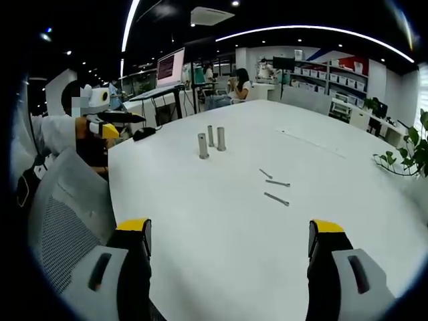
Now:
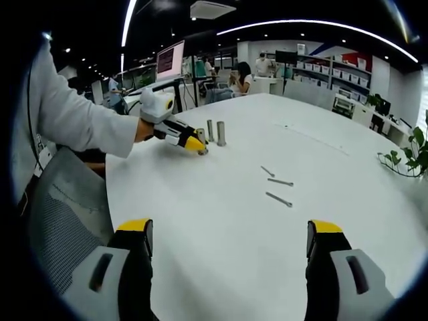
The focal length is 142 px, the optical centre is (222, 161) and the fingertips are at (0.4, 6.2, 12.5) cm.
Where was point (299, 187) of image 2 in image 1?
[295, 188]
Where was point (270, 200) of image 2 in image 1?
[268, 200]
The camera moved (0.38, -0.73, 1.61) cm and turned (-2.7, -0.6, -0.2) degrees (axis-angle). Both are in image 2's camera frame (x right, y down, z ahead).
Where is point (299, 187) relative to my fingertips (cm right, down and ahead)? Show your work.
Match in image 1: (295, 188)
Lens distortion: too large to triangulate
Depth by eye ≈ 24.3 cm
Right of the camera ≈ 15.0 cm
Down from the camera ≈ 5.1 cm
Offset = (right, down, depth) − fingertips = (15.0, 5.1, 24.3) − (0.4, 6.2, 12.5) = (14.6, -1.1, 11.8) cm
Would the fingertips close on that exact spot? no
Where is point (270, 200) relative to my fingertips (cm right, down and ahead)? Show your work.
Match in image 1: (268, 200)
Lens distortion: small
Without the rotation = (268, 200) rotated by (2.7, 0.6, 0.2) degrees = (269, 193)
Parallax in y = 193 − 200 = -7 px, too small to triangulate
Depth by eye ≈ 22.6 cm
Right of the camera ≈ 8.2 cm
Down from the camera ≈ 6.7 cm
Offset = (right, down, depth) − fingertips = (8.2, 6.7, 22.6) − (0.4, 6.2, 12.5) = (7.8, 0.5, 10.1) cm
Would the fingertips close on that exact spot? no
